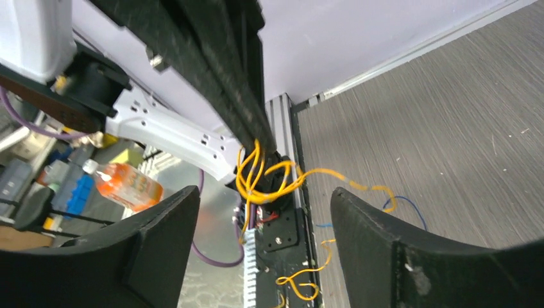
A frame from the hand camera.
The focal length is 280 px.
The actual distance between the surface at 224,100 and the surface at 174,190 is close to 69cm.
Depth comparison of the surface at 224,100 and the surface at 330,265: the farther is the surface at 330,265.
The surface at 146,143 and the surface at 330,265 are 33cm apart.
